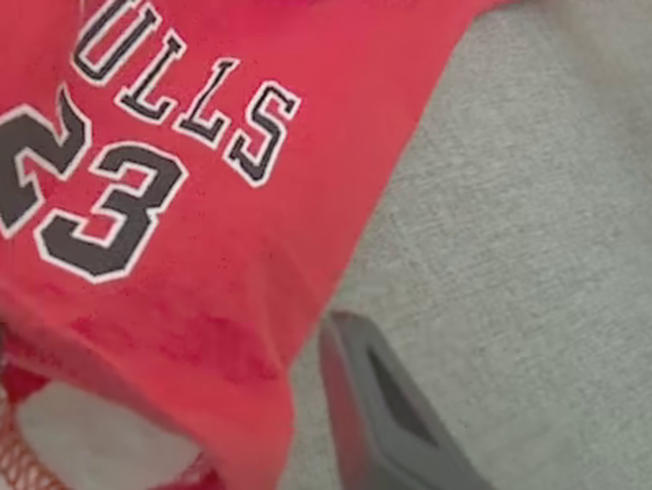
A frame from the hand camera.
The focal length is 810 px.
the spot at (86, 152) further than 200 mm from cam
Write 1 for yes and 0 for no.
0
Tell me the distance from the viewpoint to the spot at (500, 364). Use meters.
0.176 m
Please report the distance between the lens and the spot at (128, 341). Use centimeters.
11.8 cm
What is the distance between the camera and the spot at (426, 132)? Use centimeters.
20.7 cm
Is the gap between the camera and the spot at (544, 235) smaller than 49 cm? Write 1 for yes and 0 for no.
1
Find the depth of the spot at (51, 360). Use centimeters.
11.0 cm
